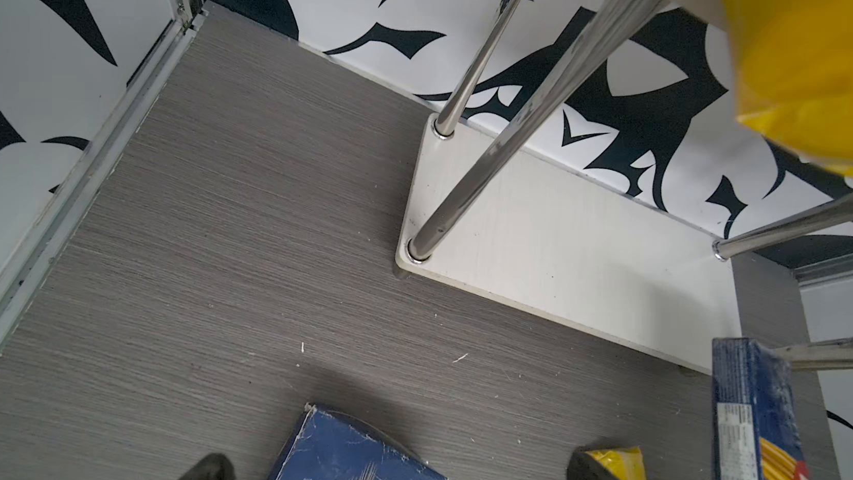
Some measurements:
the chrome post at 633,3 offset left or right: 9.1 centimeters right.
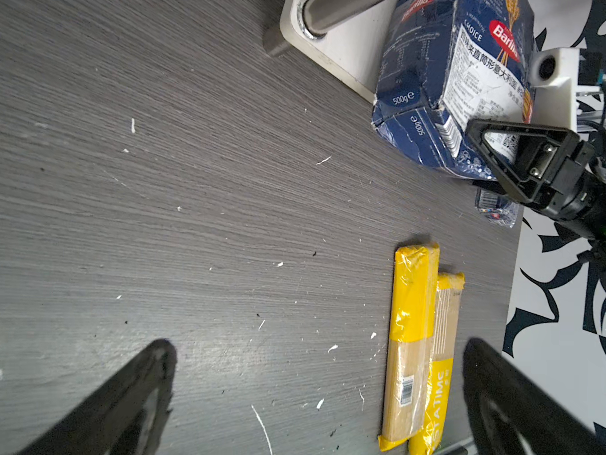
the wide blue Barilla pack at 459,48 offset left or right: 11.6 centimeters right.
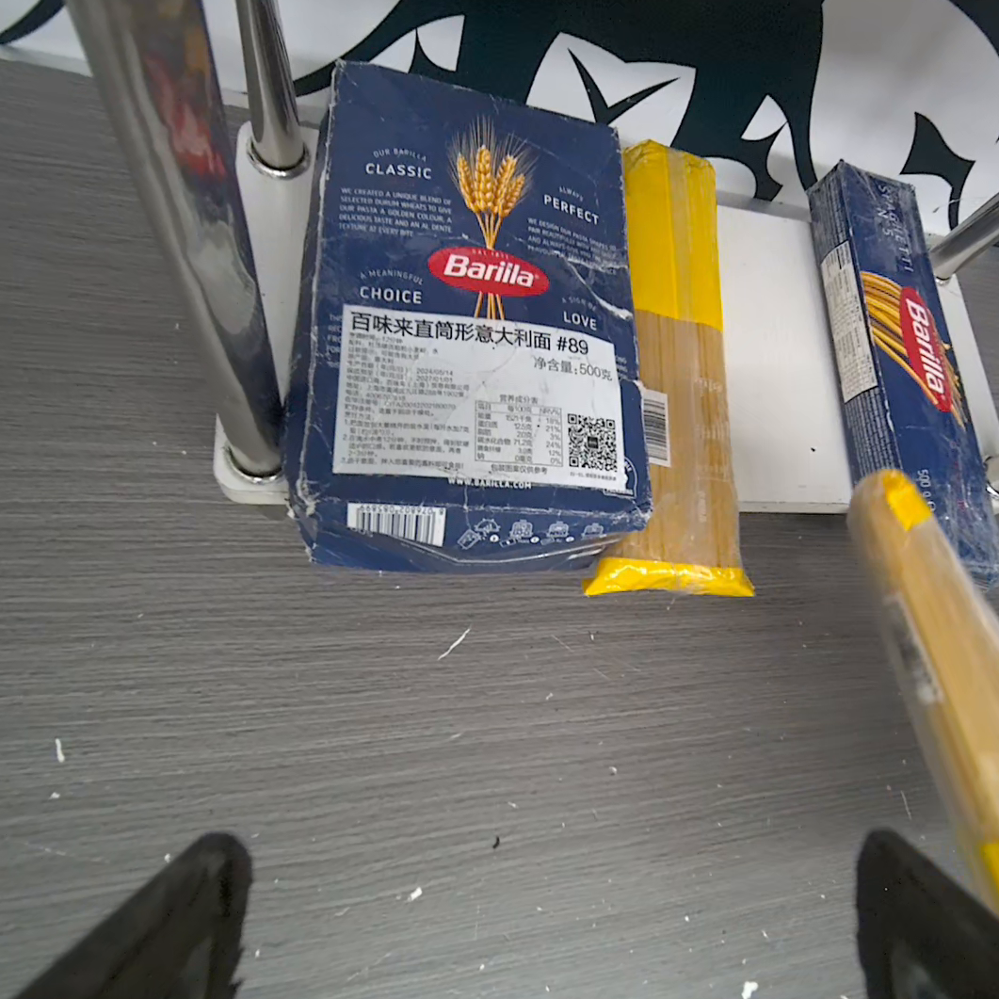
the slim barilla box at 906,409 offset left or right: 22.0 centimeters right.
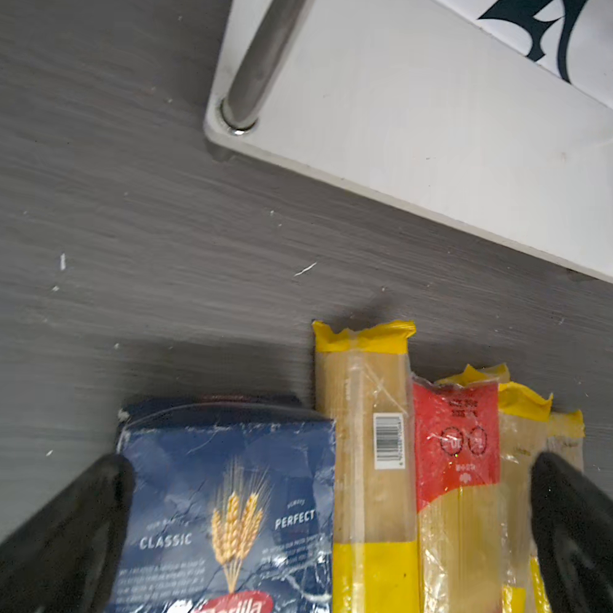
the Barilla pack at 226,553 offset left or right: 5.6 centimeters left.
